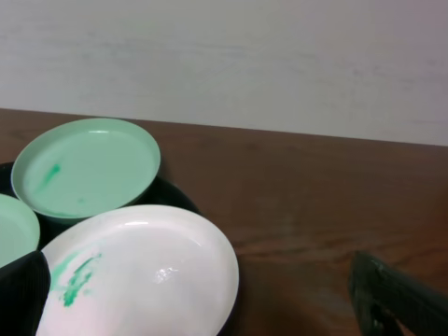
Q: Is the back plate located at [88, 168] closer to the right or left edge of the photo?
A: Left
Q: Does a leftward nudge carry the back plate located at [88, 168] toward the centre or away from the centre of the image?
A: Away from the centre
